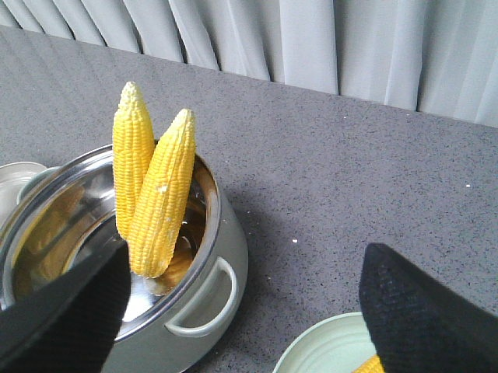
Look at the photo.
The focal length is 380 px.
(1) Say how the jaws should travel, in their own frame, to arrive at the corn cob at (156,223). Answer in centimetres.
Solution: Left: 8.9 cm / down: 11.2 cm / forward: 23.8 cm.
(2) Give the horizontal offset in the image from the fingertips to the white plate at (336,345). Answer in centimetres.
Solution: Right: 8.7 cm.
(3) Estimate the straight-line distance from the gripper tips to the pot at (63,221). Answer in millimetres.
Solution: 392 mm.
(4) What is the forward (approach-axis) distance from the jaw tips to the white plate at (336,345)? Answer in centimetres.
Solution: 19.1 cm.
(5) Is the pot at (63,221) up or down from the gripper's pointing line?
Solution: Down.
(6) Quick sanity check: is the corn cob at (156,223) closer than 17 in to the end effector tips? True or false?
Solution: True.
